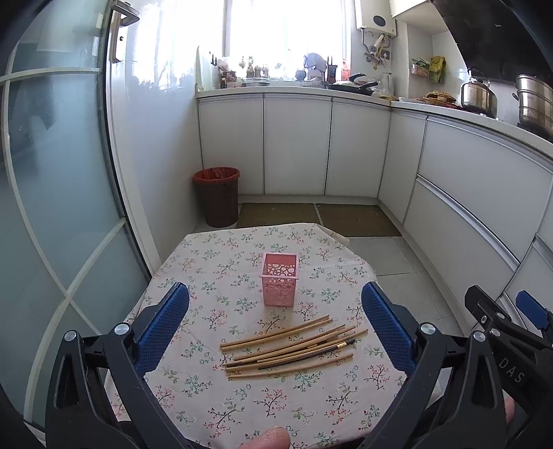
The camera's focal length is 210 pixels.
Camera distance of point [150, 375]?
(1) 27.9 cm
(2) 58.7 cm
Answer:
(1) 27.9 cm
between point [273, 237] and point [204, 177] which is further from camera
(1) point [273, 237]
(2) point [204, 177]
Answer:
(2) point [204, 177]
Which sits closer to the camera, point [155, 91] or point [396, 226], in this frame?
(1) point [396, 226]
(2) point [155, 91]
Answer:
(2) point [155, 91]
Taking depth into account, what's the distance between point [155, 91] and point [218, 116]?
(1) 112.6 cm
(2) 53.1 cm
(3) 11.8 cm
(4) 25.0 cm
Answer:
(2) 53.1 cm
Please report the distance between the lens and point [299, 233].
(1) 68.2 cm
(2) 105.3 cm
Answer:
(1) 68.2 cm
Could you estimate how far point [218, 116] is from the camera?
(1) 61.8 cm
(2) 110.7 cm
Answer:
(2) 110.7 cm
